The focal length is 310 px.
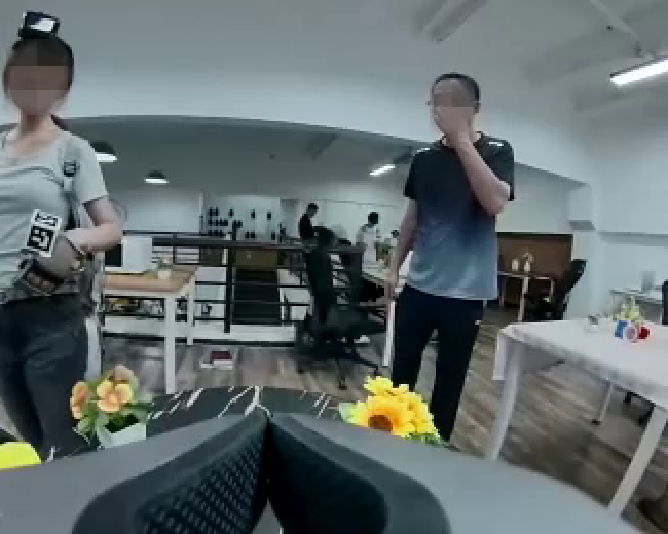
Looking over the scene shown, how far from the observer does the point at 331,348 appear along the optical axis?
272.6 cm

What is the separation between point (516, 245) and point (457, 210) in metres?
5.316

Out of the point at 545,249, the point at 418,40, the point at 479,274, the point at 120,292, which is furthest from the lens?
the point at 545,249

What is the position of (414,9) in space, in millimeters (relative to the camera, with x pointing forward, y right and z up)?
(2891, 1012, 2824)

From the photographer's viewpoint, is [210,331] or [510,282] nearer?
[210,331]

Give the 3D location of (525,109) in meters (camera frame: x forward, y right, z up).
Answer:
(3.683, 2.601, 2.026)

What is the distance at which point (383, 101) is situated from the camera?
3.089 metres

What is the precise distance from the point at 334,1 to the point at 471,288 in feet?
10.852

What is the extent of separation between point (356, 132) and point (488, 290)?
2334 millimetres

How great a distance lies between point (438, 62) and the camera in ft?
10.628

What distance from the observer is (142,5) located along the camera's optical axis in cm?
213.7

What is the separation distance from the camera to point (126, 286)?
161.3 cm

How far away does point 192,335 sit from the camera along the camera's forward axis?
106.48 inches

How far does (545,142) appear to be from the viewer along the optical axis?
382.8 centimetres

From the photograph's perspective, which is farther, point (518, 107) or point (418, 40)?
point (518, 107)

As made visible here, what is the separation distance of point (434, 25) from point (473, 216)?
309.7 cm

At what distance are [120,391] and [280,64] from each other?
3.200 m

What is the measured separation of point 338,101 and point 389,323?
2.198 meters

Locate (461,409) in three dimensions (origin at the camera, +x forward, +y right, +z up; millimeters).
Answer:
(2166, 960, -1033)

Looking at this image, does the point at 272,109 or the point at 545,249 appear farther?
the point at 545,249

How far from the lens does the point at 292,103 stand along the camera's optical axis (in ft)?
9.176

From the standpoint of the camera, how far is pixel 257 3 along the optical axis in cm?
251.0

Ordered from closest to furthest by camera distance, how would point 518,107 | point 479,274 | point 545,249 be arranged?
point 479,274, point 518,107, point 545,249
